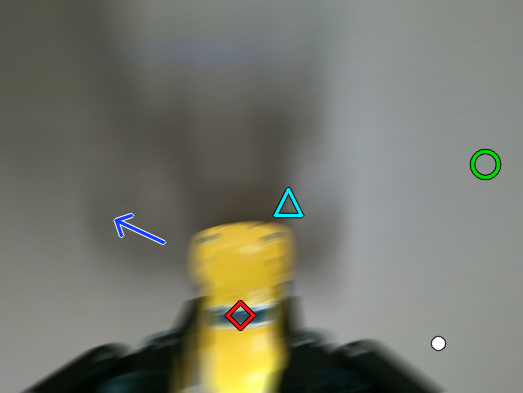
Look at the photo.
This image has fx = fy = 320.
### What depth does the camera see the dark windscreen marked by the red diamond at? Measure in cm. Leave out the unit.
14

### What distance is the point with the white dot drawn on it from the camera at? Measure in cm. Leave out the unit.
18

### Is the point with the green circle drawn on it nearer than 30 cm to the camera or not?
yes

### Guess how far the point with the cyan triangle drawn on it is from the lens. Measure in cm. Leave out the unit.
17

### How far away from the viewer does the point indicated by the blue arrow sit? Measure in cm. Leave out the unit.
17

